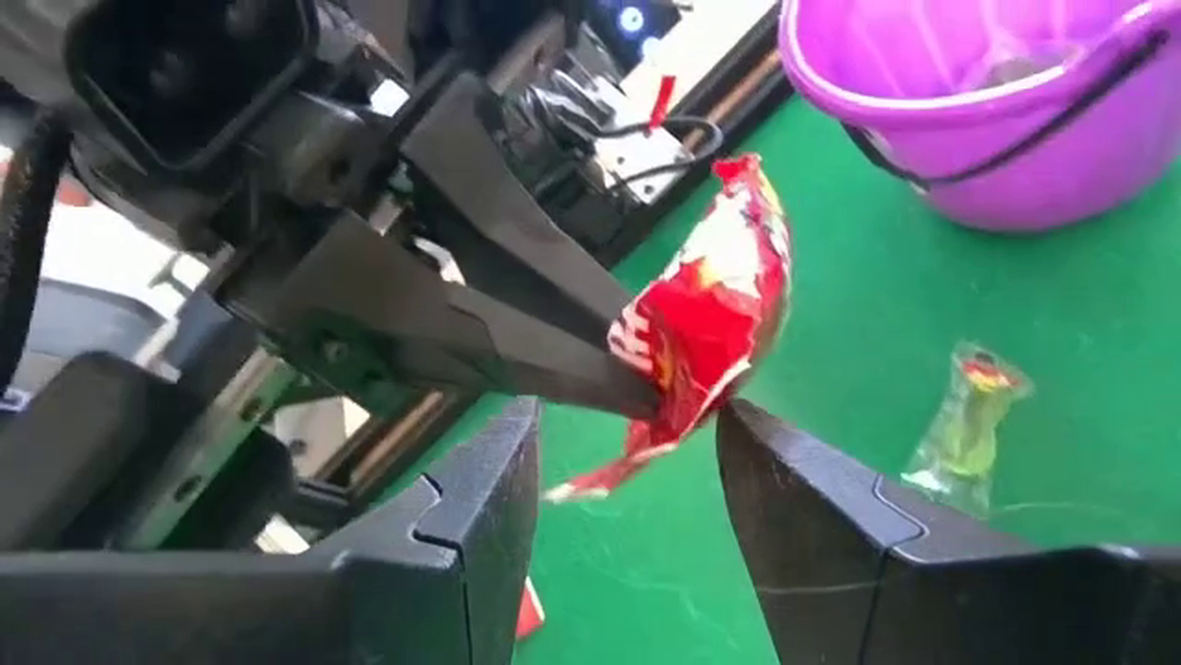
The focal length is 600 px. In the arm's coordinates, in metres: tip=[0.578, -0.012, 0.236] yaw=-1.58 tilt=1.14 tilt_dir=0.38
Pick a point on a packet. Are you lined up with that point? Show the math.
Packet: pixel (711, 333)
Going straight down, the gripper lands at: (963, 623)
Offset right in the picture ≈ 0.018 m (measured parallel to the ground, though from here the point appears left of the landing spot)
Offset up in the picture ≈ 0.010 m
Picture right, in the arm's axes = (cos(yaw), sin(yaw)) = (cos(-1.58), sin(-1.58)) = (-0.009, -1.000)
Picture up, in the arm's axes = (-sin(yaw), cos(yaw)) = (1.000, -0.009)
Move = offset right * picture right + offset up * picture up = 0.018 * (-0.009, -1.000) + 0.010 * (1.000, -0.009) = (0.010, -0.018) m
Goal = tip + move = (0.578, -0.012) + (0.010, -0.018) = (0.588, -0.030) m
Distance to move = sqrt(0.010^2 + (-0.018)^2) = 0.021 m
Lined up (within 0.02 m)? 0.021 >= 0.02, so no
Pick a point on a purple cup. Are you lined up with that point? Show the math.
Purple cup: pixel (1034, 157)
Going straight down, the gripper lands at: (963, 623)
Offset right in the picture ≈ 0.092 m
Offset up in the picture ≈ 0.130 m
Picture right, in the arm's axes = (cos(yaw), sin(yaw)) = (cos(-1.58), sin(-1.58)) = (-0.009, -1.000)
Picture up, in the arm's axes = (-sin(yaw), cos(yaw)) = (1.000, -0.009)
Move = offset right * picture right + offset up * picture up = 0.092 * (-0.009, -1.000) + 0.130 * (1.000, -0.009) = (0.129, -0.093) m
Goal = tip + move = (0.578, -0.012) + (0.129, -0.093) = (0.707, -0.105) m
Distance to move = sqrt(0.129^2 + (-0.093)^2) = 0.159 m
Lined up (within 0.02 m)? 0.159 >= 0.02, so no
